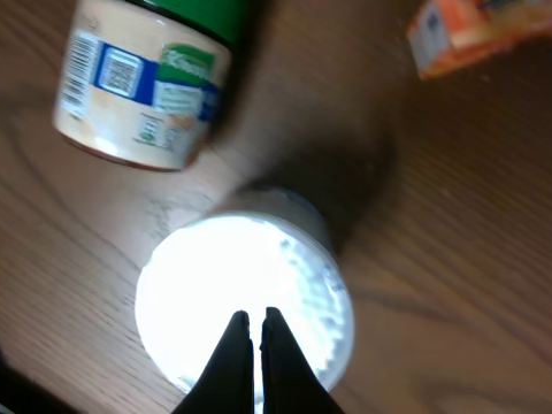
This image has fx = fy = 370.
Distance of the jar at (145, 85) from the lens?
=> 0.138 metres
Distance of the white round container at (282, 276) from the lens?
=> 0.119 metres
Distance of the small orange packet at (495, 28) from the lens?
=> 0.135 metres
Distance of pixel (551, 199) from the lens?
=> 0.196 metres
